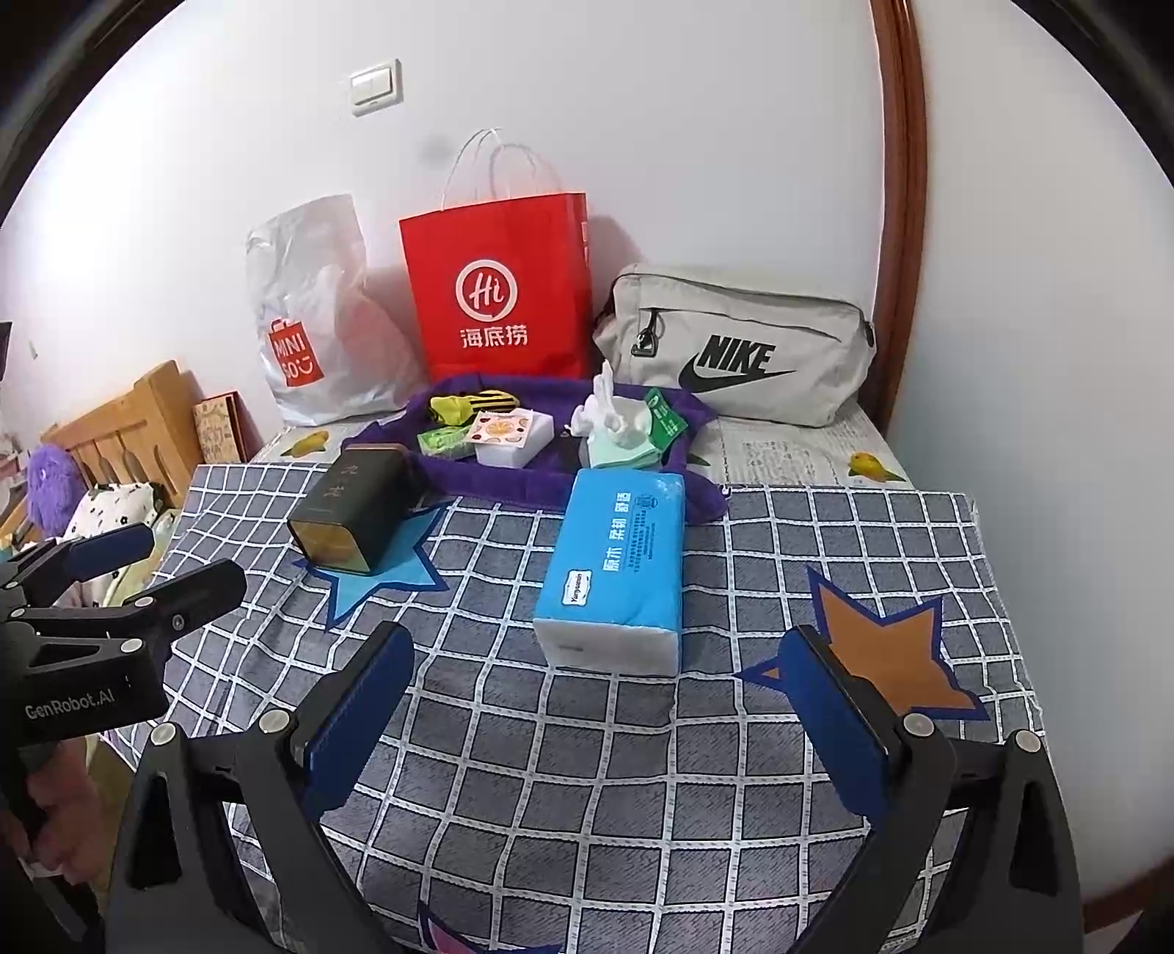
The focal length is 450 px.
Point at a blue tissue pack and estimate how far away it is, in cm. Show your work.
Location: (609, 601)
Endpoints: (547, 569), (681, 573)
Apparent span = √((681 - 547)² + (573 - 569)²) = 134 px
True span ≈ 8.6 cm
Depth = focal length × true span / apparent span = 450 × 8.6 / 134 = 28.9 cm
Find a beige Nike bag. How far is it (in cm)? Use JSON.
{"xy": [756, 349], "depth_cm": 50.2}
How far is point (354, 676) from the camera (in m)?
0.081
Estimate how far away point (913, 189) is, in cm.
43.4
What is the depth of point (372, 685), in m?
0.085
